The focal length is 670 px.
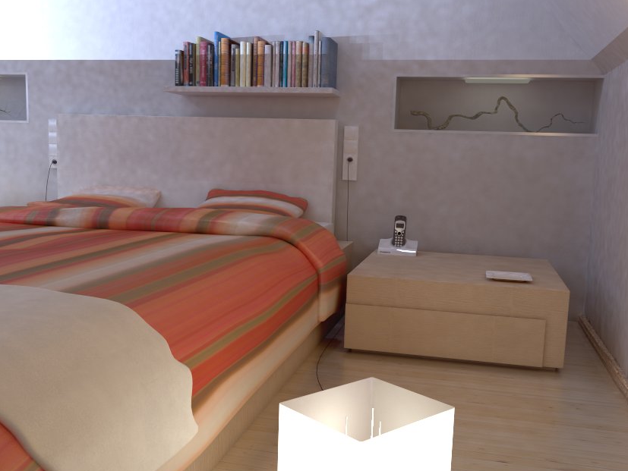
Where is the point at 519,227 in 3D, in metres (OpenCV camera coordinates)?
(1.06, -0.04, 3.47)

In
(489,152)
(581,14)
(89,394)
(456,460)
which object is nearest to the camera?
(89,394)

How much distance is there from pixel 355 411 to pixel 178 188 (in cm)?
256

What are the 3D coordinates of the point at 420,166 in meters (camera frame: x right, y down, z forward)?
(0.56, -0.36, 3.55)

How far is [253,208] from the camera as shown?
3.33m

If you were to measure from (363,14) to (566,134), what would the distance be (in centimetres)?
120

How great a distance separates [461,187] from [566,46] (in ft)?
2.78

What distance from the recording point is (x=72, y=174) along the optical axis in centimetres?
392

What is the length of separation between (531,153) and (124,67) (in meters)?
2.30

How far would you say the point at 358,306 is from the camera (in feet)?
8.97

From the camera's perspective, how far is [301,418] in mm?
1243

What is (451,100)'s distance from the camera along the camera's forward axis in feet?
12.4

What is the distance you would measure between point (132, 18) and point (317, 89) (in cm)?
123

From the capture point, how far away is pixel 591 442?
6.42 ft

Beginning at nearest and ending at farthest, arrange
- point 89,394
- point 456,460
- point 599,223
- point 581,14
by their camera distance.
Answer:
point 89,394 < point 456,460 < point 581,14 < point 599,223

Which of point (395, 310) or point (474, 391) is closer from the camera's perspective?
point (474, 391)

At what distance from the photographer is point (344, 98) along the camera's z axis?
3605 millimetres

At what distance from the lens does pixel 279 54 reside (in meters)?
3.46

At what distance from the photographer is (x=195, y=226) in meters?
2.68

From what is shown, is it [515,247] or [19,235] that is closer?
[19,235]

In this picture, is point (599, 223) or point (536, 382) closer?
point (536, 382)

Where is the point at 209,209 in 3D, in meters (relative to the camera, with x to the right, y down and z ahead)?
(-0.45, -0.11, 2.87)

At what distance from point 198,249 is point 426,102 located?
209cm
